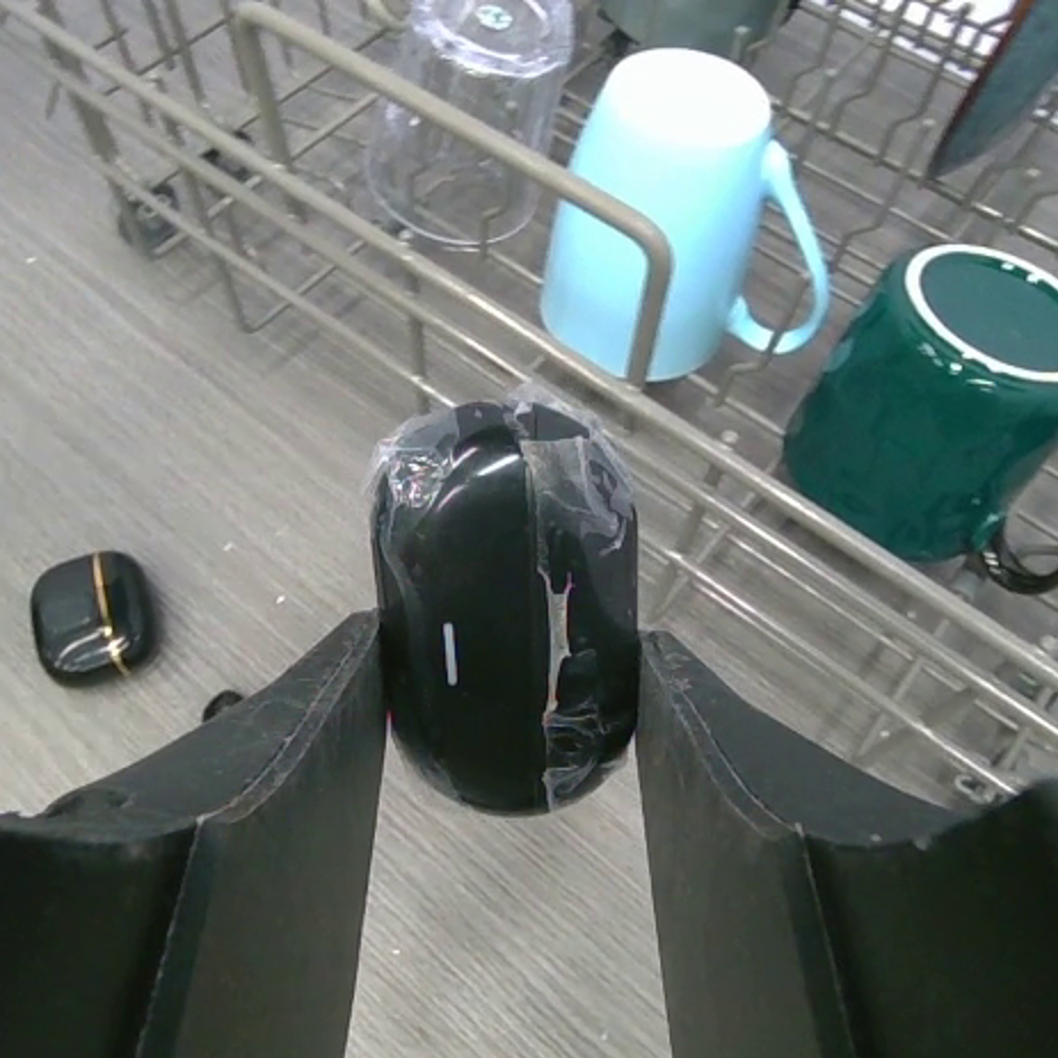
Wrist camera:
<question>Edge to edge, how wide is the glossy black oval charging case?</question>
<answer>Approx. 3.7 cm</answer>
<question>Whats the length of the glossy black oval charging case</question>
<answer>Approx. 6.1 cm</answer>
